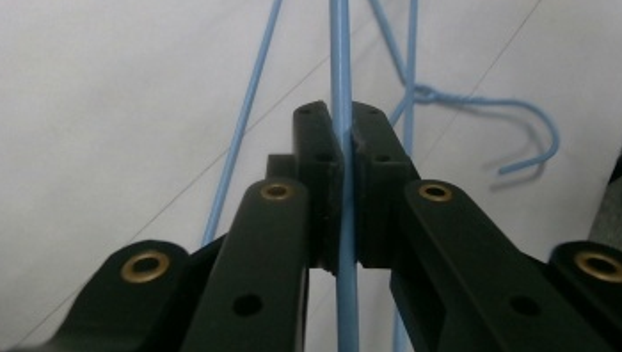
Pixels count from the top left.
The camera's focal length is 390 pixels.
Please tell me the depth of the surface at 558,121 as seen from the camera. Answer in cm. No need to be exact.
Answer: 28cm
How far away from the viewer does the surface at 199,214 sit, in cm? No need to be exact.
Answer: 20cm
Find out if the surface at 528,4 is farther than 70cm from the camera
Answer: no
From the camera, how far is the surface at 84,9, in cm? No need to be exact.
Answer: 24cm
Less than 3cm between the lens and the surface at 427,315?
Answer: no
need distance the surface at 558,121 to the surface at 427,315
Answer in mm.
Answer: 266mm
